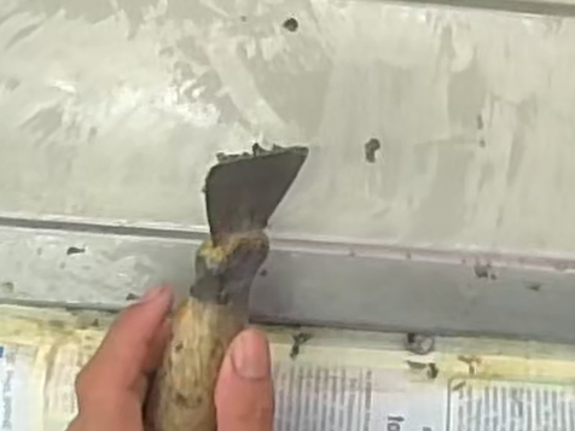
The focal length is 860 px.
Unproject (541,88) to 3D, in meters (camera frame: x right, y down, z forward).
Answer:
(0.111, -0.055, 0.370)

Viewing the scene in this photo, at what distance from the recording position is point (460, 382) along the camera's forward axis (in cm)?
38.4

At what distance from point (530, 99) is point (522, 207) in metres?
0.047

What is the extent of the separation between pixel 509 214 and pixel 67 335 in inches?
8.16

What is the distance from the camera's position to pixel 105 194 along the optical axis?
0.382 m

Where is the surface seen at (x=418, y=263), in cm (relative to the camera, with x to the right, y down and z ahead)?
(5.8, 2.1, 37.7)

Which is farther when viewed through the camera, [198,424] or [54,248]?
[54,248]

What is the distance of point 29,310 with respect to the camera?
15.60 inches

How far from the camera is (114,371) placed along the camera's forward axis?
305mm

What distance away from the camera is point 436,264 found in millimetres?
377

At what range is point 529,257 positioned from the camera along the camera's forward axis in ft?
1.235

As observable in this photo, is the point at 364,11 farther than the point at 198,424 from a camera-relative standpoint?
Yes

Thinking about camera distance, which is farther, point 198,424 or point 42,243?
point 42,243

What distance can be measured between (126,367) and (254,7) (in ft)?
0.536

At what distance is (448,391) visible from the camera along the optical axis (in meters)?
0.383

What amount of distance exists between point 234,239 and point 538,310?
153 millimetres

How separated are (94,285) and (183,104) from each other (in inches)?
3.54

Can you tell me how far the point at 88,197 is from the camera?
38.2 cm

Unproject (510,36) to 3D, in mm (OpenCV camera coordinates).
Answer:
(96, -77, 367)

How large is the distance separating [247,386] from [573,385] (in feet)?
0.532

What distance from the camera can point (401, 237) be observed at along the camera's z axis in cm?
37.8
